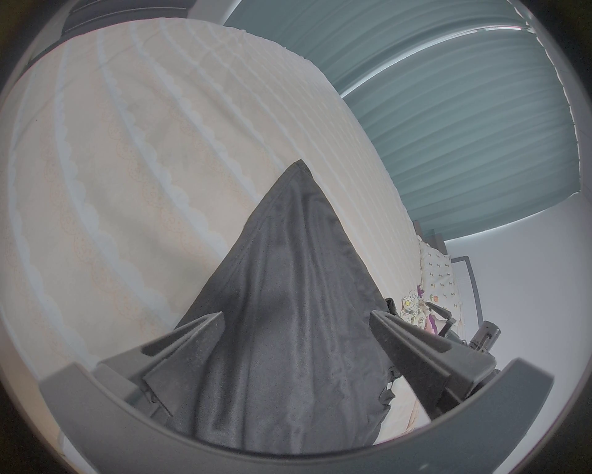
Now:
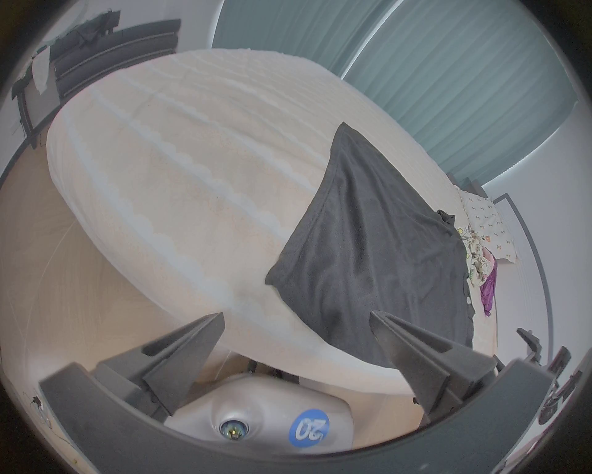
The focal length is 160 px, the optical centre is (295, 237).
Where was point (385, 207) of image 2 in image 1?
[302, 321]
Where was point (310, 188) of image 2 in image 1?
[165, 317]
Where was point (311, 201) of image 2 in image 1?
hidden
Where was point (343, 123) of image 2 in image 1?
[302, 162]
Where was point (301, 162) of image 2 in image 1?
[166, 260]
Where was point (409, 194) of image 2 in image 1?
[356, 279]
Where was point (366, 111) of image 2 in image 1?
[349, 142]
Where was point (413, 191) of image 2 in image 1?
[364, 270]
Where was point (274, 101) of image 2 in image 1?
[198, 110]
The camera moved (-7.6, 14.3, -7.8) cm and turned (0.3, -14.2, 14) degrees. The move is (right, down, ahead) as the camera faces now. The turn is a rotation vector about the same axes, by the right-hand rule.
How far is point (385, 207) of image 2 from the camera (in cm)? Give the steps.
In image 1: (302, 321)
Lens distortion: too large to triangulate
Estimated depth: about 24.8 cm
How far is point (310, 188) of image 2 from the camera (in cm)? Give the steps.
In image 1: (165, 317)
Lens distortion: too large to triangulate
Estimated depth: about 19.4 cm
